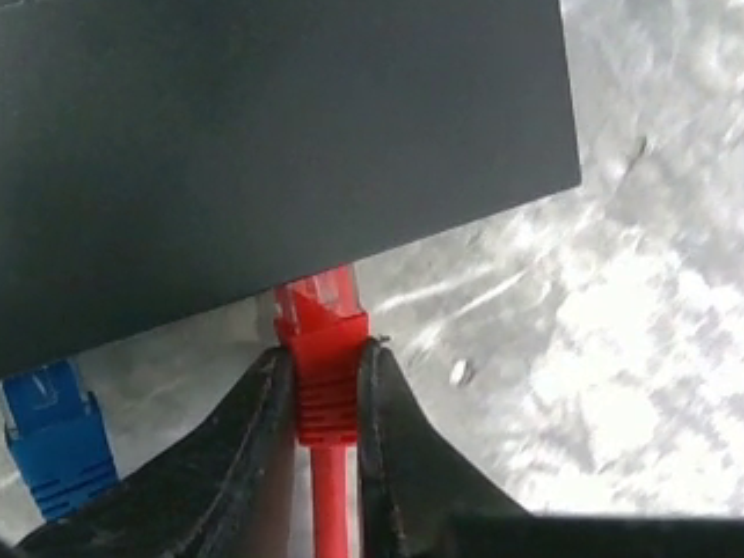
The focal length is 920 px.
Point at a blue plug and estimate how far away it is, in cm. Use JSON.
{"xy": [54, 424], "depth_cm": 13.1}
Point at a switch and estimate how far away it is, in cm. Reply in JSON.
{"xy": [61, 3], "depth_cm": 10.7}
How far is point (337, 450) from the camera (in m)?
0.153
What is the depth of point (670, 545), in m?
0.034
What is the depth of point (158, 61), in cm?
11.3
